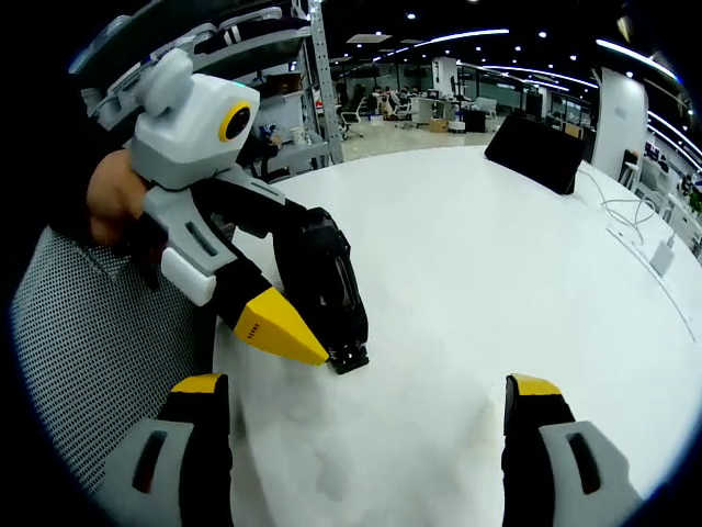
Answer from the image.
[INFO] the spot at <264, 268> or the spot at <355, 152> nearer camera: the spot at <264, 268>
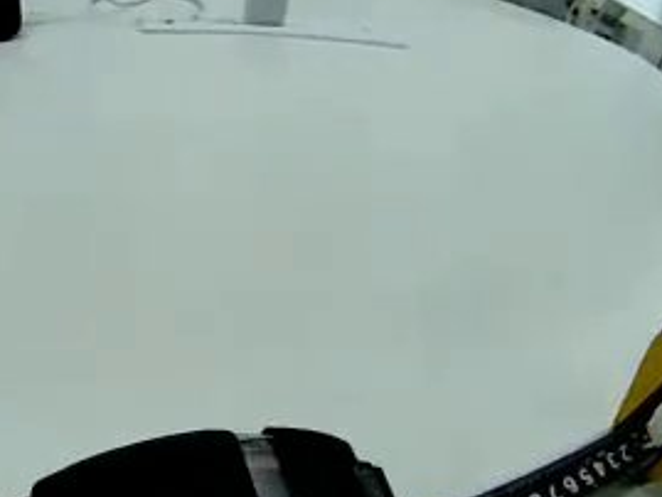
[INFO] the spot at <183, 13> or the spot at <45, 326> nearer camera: the spot at <45, 326>
